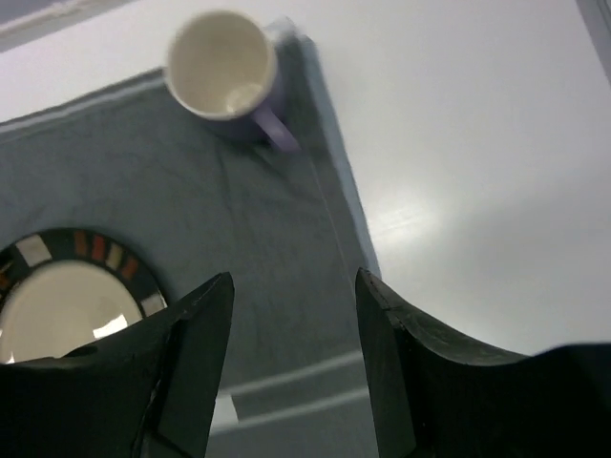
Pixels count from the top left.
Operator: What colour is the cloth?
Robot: The cloth is dark grey with lighter stripes.
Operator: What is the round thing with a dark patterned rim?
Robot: It is a plate.
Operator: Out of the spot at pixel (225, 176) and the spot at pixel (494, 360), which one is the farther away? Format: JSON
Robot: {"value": "spot at pixel (225, 176)"}
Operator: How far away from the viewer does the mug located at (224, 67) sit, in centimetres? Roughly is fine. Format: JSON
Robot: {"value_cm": 31}
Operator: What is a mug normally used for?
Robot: Holding drinks
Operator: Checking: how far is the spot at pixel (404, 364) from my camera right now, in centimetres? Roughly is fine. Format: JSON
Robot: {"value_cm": 8}
